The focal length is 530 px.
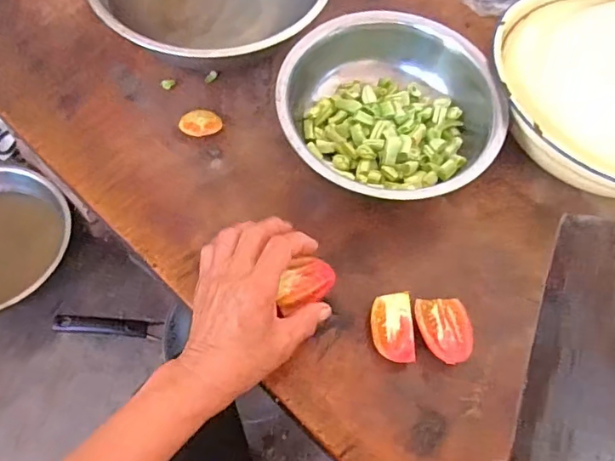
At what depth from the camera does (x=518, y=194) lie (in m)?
0.511

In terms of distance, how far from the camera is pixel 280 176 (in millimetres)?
503

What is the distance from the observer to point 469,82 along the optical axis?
1.668 ft

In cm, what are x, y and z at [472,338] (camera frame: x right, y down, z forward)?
(13.4, 8.8, 43.3)

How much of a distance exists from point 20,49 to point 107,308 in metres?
0.603

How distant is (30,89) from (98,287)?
0.579 m

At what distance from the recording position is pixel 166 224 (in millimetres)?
470

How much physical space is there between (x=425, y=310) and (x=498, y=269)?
0.300 ft

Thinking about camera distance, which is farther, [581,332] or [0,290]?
[0,290]

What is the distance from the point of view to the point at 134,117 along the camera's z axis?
0.517 metres

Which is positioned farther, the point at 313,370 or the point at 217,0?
the point at 217,0

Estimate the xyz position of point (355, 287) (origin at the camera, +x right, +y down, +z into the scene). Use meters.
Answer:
(0.042, 0.049, 0.457)

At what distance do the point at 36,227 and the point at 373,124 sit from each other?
838 millimetres

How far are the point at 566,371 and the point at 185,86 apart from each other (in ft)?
1.375

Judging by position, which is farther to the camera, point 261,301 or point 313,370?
point 313,370

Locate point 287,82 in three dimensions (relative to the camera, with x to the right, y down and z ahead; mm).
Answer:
(-18, -132, 470)

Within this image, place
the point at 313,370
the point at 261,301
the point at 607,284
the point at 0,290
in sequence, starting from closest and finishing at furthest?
the point at 607,284 < the point at 261,301 < the point at 313,370 < the point at 0,290

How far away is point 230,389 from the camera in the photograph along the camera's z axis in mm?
364

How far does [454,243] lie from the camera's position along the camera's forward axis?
0.487m

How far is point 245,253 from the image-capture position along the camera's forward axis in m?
0.395

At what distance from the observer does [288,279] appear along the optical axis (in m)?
0.429

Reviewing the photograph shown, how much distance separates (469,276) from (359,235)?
0.340ft

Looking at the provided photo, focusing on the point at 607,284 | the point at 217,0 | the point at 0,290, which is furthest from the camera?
the point at 0,290
